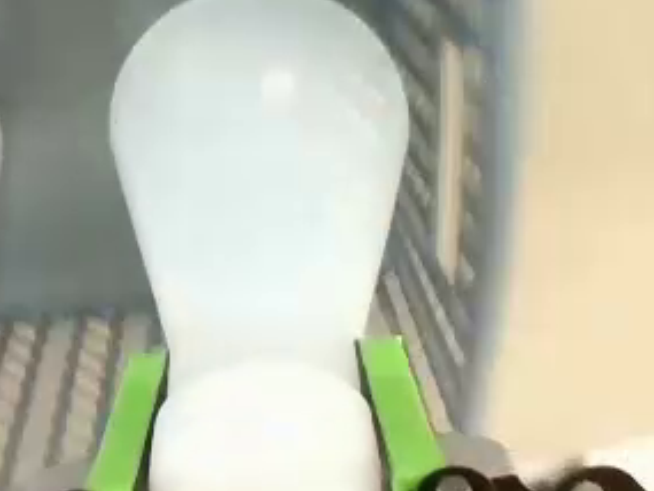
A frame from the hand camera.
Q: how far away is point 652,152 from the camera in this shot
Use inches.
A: 14.5 inches
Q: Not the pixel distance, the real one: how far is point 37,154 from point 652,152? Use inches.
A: 10.8 inches
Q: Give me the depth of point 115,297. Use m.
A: 0.371 meters
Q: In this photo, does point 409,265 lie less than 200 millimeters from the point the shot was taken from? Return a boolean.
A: false
